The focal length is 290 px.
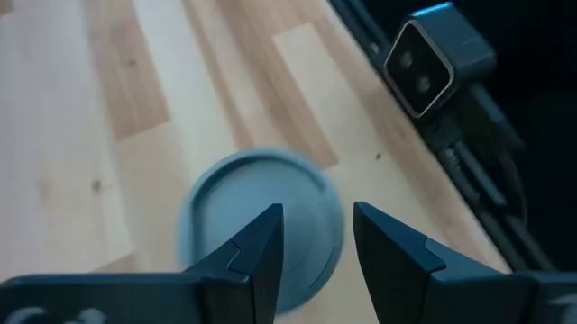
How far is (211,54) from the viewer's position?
0.681 feet

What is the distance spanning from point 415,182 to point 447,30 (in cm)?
8.2

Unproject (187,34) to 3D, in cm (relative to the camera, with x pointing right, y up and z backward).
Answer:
(-7.6, 9.6, -21.5)

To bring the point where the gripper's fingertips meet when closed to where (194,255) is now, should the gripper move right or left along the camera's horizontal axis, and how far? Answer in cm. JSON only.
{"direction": "left", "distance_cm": 4.6}

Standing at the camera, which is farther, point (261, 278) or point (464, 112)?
point (464, 112)

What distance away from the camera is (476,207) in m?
0.163

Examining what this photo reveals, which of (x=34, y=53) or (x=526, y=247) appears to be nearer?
(x=526, y=247)

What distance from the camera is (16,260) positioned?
165 millimetres

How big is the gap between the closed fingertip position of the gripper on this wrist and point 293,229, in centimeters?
1.1

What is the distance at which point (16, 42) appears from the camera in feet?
0.710

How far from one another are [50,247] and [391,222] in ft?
0.624

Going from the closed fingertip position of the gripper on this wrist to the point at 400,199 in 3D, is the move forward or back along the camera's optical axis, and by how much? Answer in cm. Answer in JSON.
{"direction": "forward", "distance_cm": 5.9}

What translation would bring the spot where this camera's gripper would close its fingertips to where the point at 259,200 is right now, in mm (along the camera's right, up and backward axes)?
(-23, 5, -6)

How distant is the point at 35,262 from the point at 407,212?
8.41 inches

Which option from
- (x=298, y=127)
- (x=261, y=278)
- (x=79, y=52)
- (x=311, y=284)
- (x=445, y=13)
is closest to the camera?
(x=261, y=278)

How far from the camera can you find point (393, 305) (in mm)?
75

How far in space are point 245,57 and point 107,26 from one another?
112mm

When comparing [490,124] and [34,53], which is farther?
[34,53]

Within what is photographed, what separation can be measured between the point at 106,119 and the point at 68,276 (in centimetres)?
18.9

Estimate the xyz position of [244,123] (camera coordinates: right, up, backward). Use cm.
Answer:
(-3.0, 2.7, -18.8)

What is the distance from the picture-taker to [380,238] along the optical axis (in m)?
0.082

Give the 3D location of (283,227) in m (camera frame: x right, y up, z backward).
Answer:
(-0.003, -0.021, -0.097)

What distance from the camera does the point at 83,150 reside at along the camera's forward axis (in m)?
0.187

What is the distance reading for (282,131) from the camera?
7.30 inches

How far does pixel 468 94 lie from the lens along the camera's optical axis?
0.473 ft

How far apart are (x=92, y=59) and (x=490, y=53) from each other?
25.1cm

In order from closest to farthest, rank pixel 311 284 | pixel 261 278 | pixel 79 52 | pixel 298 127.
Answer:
pixel 261 278, pixel 311 284, pixel 298 127, pixel 79 52
